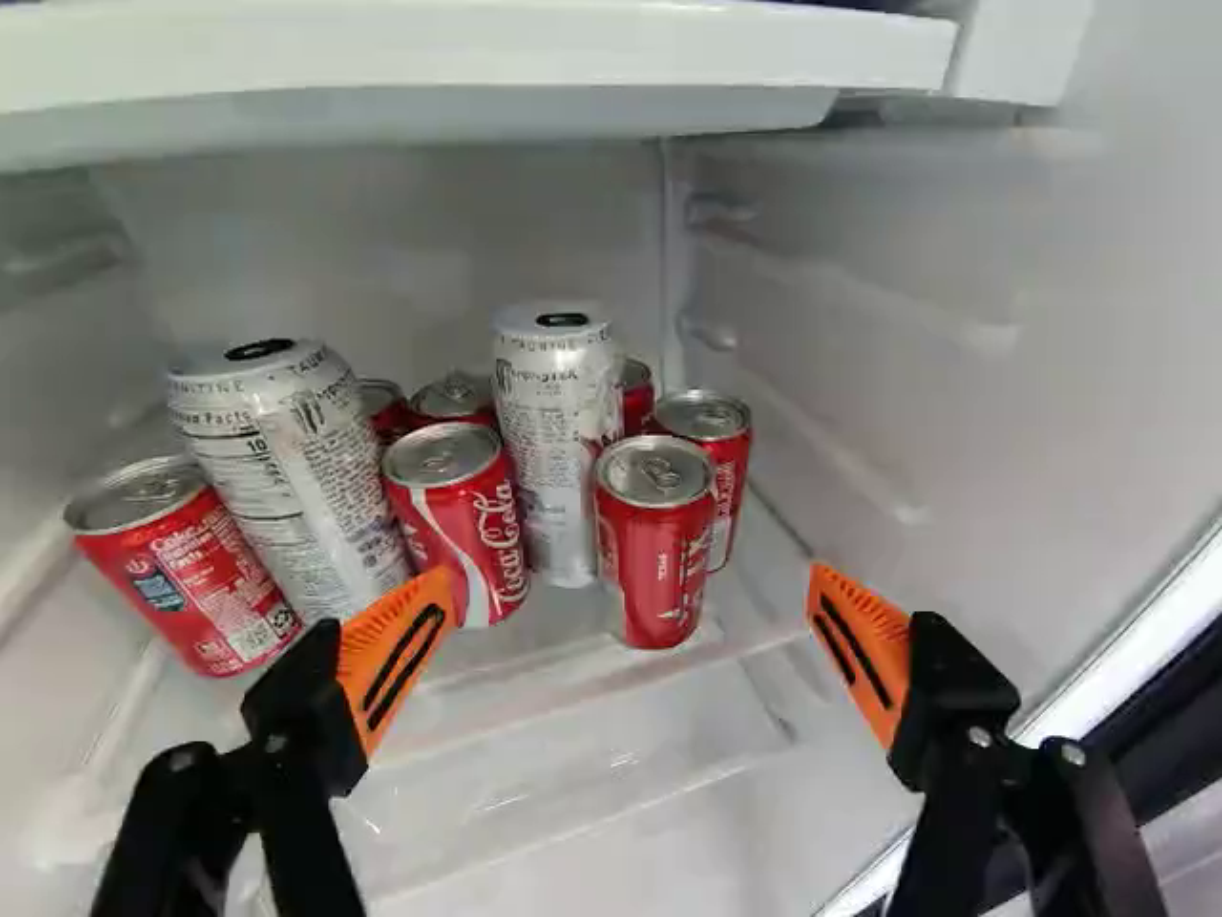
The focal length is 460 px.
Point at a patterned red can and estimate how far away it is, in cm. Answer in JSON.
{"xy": [159, 533], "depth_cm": 18.4}
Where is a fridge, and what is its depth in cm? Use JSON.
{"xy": [919, 228], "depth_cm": 18.7}
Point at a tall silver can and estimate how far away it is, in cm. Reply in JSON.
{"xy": [270, 411], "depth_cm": 17.0}
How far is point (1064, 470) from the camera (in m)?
0.157
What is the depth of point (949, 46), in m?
0.118
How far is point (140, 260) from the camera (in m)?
0.286
